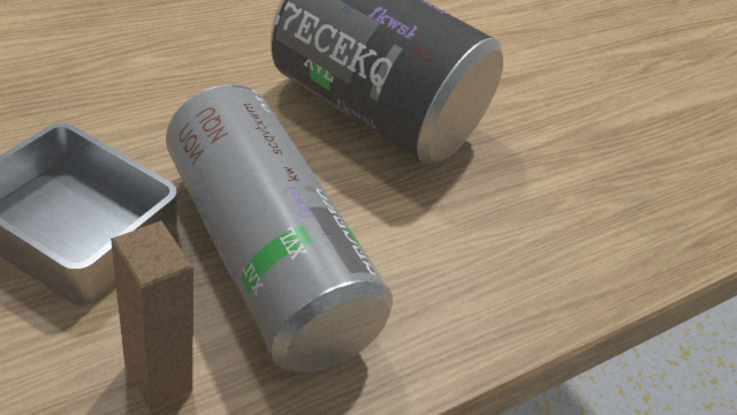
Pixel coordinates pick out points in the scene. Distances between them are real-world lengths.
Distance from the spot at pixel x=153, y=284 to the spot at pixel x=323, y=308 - 2.6 inches
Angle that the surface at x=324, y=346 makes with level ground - 90 deg
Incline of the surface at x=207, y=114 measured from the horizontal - 26 deg
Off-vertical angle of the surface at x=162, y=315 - 0 deg
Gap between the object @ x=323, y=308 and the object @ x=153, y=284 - 1.1 inches
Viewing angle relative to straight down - 46 deg
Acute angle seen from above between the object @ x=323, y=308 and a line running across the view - 62 deg
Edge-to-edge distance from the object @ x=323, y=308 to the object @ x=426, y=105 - 1.6 inches
